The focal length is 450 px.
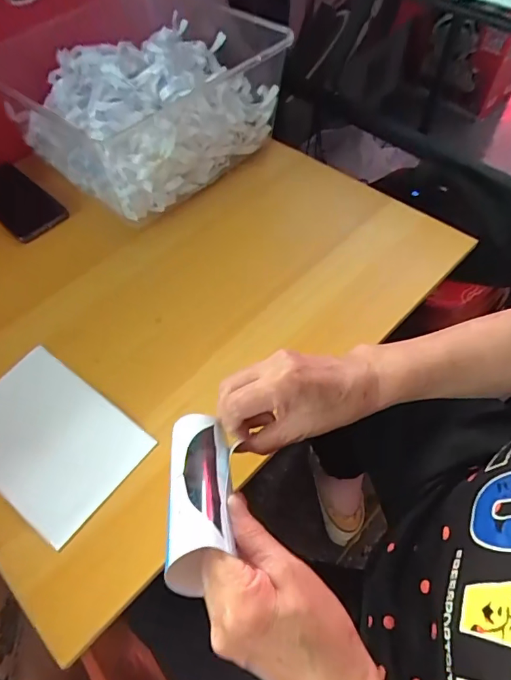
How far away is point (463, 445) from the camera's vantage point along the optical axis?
0.495 meters

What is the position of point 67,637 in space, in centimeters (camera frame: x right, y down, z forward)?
(-14.5, 23.0, 32.8)

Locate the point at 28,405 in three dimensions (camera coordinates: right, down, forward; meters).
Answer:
(-0.228, 0.066, 0.436)

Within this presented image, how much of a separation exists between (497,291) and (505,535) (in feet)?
1.685

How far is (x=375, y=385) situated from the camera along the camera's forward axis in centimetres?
34.6

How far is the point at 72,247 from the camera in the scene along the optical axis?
56.3 centimetres

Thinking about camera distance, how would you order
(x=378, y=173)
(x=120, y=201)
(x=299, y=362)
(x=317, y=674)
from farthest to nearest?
(x=378, y=173) → (x=120, y=201) → (x=299, y=362) → (x=317, y=674)

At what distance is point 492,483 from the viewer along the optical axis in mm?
272

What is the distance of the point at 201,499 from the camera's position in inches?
10.95

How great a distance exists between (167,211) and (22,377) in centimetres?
26.5

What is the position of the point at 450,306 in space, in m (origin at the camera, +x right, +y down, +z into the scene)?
(0.282, -0.047, 0.660)

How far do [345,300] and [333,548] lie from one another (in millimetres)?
567

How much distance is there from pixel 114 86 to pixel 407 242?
0.405 meters

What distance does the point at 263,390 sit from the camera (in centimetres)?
31.2

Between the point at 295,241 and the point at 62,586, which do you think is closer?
the point at 62,586

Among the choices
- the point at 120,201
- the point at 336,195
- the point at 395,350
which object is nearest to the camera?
the point at 395,350

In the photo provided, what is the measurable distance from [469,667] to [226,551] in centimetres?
13.5

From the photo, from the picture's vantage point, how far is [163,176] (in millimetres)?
548

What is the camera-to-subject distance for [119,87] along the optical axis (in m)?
0.555

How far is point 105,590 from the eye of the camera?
13.92 inches

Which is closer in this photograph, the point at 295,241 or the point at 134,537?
the point at 134,537

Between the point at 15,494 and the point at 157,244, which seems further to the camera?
the point at 157,244

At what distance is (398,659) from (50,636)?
266 millimetres
